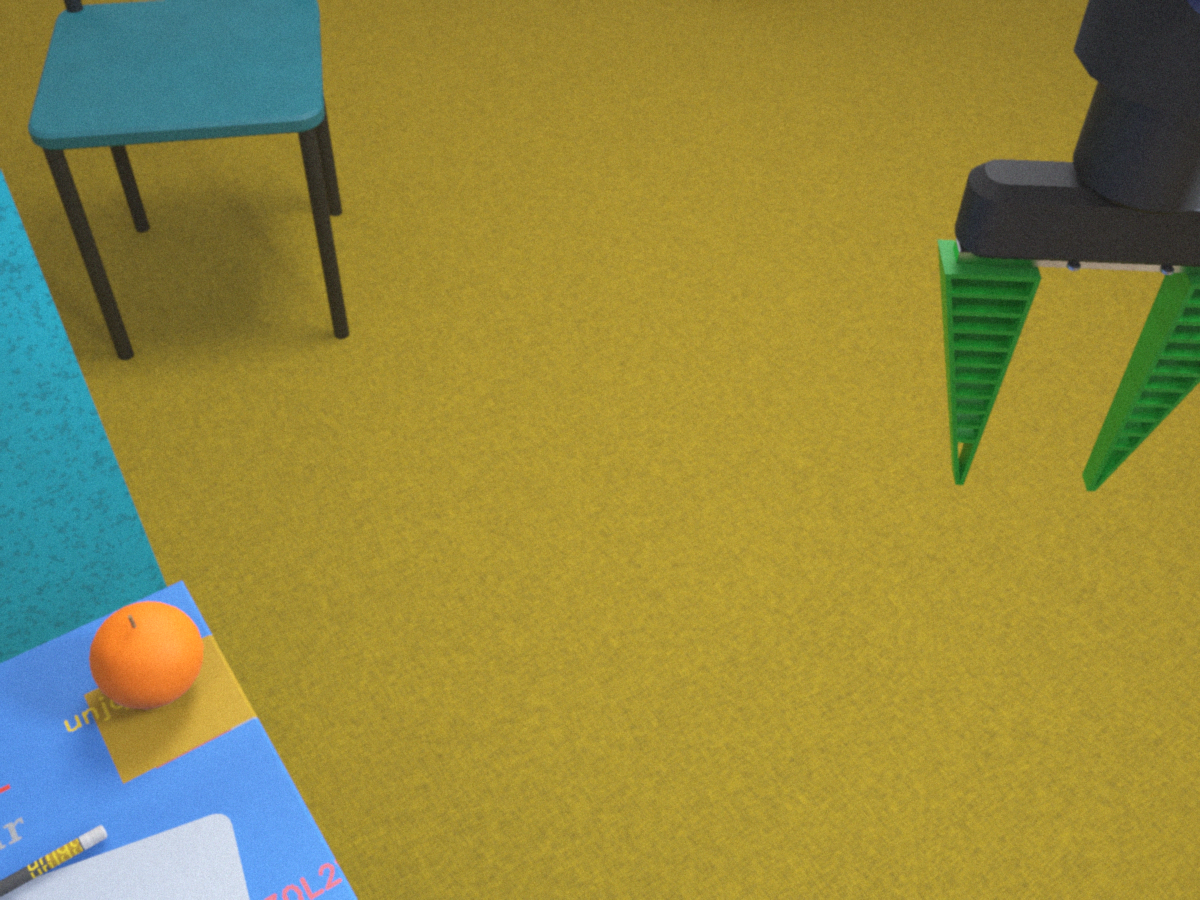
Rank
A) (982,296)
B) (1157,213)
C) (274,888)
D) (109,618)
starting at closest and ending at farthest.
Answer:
(1157,213) → (982,296) → (274,888) → (109,618)

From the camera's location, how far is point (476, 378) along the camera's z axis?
6.907ft

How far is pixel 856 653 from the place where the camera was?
1.73m

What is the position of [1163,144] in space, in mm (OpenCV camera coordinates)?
(183, -99, 385)

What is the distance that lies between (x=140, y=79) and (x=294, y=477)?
67.7cm

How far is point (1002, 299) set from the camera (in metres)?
0.46

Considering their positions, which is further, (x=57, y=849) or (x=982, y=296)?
(x=57, y=849)

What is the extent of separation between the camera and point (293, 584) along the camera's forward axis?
1788 mm

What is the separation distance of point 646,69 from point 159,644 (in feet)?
8.00

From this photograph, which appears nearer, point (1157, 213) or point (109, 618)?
point (1157, 213)

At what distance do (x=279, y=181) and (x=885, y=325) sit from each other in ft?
4.21

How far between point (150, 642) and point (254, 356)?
1.53 meters

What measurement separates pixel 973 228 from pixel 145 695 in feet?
1.68

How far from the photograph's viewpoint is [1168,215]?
417mm

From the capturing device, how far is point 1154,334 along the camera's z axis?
18.53 inches

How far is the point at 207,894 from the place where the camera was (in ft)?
2.06

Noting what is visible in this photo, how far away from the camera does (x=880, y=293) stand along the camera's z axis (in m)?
2.30

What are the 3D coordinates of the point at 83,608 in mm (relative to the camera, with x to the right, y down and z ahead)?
(-469, 144, 1080)

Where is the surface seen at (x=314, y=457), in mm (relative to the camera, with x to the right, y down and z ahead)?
(-472, 12, 1965)

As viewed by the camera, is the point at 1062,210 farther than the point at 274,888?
No

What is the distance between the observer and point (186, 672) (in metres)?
0.69

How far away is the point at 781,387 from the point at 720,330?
180 millimetres

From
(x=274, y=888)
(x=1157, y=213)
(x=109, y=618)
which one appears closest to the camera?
(x=1157, y=213)
